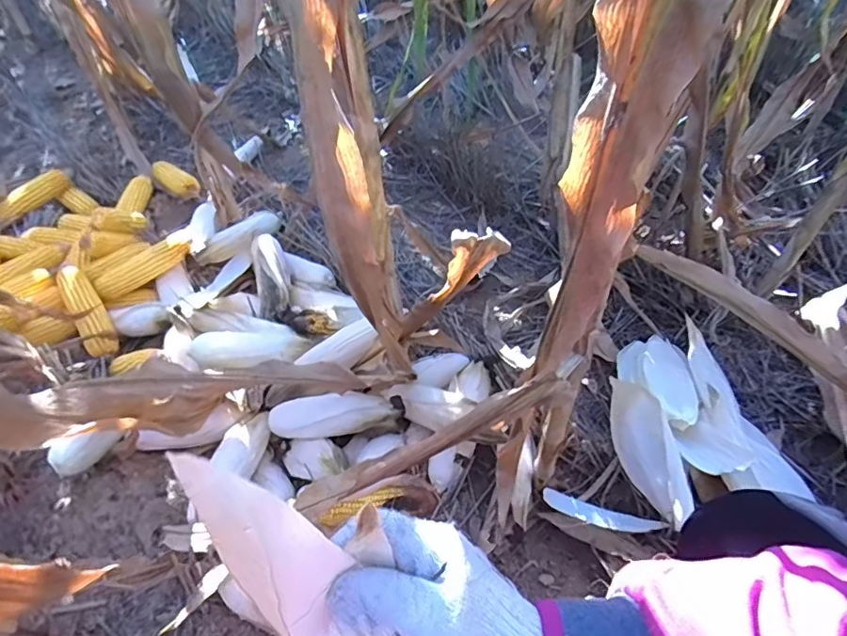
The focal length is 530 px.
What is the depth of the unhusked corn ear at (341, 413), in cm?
82.9
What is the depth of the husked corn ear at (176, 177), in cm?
131.8
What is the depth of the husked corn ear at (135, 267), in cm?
107.3
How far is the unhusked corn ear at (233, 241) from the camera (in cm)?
114.8
